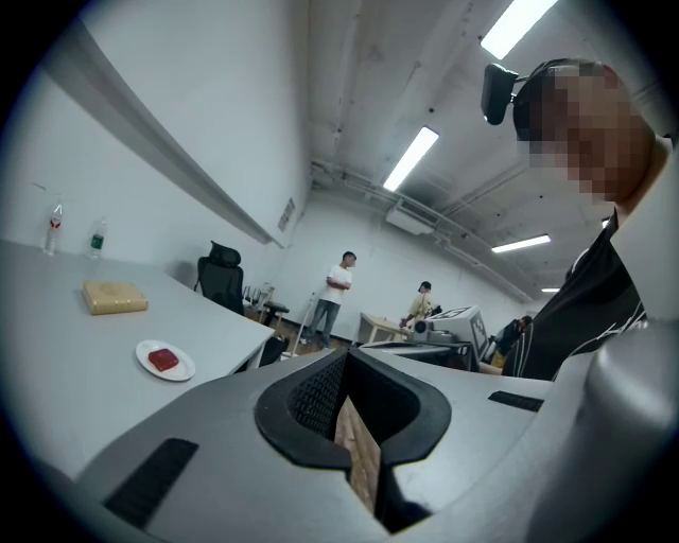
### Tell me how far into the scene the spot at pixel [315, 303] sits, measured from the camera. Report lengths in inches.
125.3 inches or so.

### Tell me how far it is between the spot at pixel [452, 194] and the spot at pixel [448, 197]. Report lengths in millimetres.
It comes to 144 millimetres.

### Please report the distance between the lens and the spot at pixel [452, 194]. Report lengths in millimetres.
Looks like 2434 millimetres.

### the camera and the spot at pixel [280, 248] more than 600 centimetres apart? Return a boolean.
false

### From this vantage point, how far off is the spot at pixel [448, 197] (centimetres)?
Looks like 257.8 centimetres.

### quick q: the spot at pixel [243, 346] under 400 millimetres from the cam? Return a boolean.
false

